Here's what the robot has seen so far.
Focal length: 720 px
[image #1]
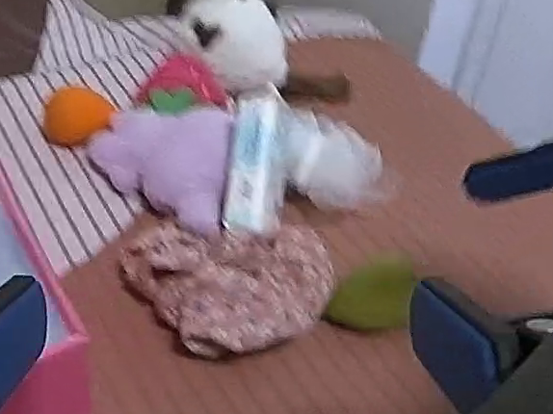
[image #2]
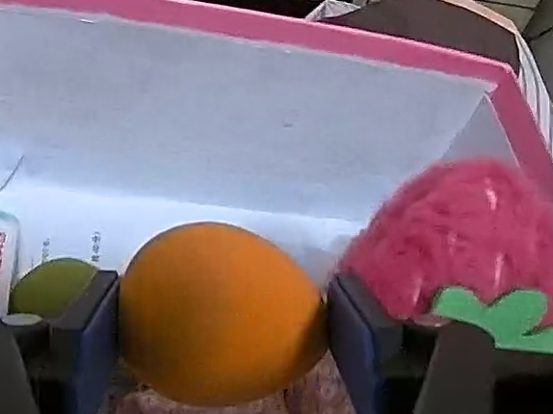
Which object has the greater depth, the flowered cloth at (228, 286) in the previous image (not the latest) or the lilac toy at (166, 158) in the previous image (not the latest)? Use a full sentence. Between the lilac toy at (166, 158) in the previous image (not the latest) and the flowered cloth at (228, 286) in the previous image (not the latest), the one that lies farther from the camera is the lilac toy.
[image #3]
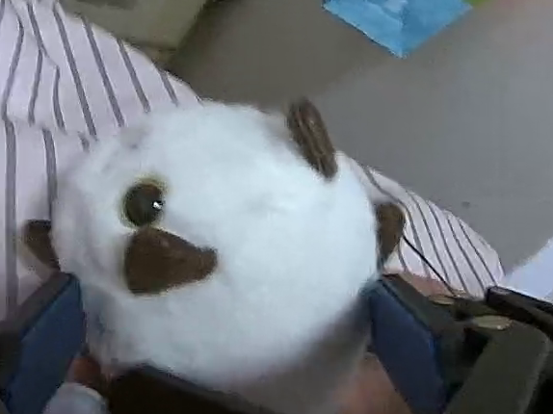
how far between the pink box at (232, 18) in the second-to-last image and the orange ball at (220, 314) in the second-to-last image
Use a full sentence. Taking depth into account, the pink box at (232, 18) in the second-to-last image and the orange ball at (220, 314) in the second-to-last image are 0.140 m apart.
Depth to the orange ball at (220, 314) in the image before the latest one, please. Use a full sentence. The orange ball at (220, 314) in the image before the latest one is at a depth of 0.121 m.
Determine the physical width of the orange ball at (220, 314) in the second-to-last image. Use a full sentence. The real-world width of the orange ball at (220, 314) in the second-to-last image is close to 0.038 m.
